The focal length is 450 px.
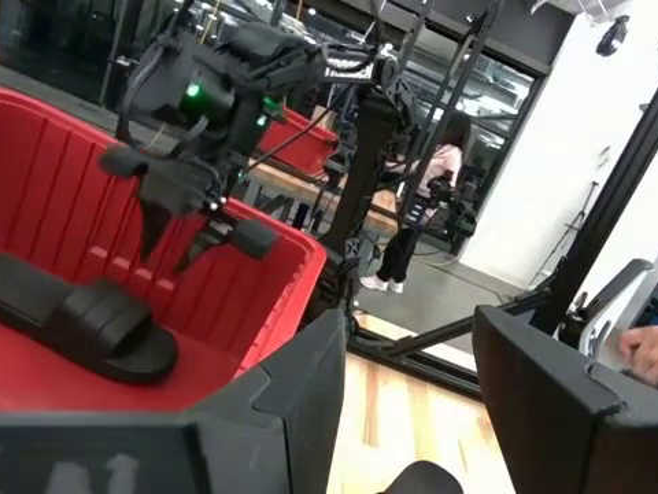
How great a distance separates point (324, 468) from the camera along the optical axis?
0.081 m

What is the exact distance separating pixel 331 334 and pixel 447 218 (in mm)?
2276

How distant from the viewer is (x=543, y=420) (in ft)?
0.223

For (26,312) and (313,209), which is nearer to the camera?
(26,312)

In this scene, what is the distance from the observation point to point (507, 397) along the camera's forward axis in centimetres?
8.1

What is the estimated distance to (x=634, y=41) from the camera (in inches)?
172.03

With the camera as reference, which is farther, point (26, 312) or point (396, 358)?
point (396, 358)

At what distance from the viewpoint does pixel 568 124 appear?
15.613 ft

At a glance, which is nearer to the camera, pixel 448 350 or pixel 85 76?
pixel 448 350

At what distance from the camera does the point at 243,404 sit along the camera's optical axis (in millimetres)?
62

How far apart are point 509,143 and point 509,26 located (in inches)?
50.62

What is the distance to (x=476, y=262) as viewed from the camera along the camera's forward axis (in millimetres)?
5397

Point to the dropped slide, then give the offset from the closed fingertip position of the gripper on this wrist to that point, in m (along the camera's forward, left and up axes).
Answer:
(62, 314), offset (0.399, 0.308, -0.054)

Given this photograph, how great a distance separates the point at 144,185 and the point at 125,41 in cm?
540.4

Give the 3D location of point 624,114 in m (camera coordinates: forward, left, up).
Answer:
(4.572, -3.259, 1.465)

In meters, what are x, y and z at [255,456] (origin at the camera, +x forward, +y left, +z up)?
(0.046, 0.007, -0.022)

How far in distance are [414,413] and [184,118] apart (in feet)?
1.761

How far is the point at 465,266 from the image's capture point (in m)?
5.381
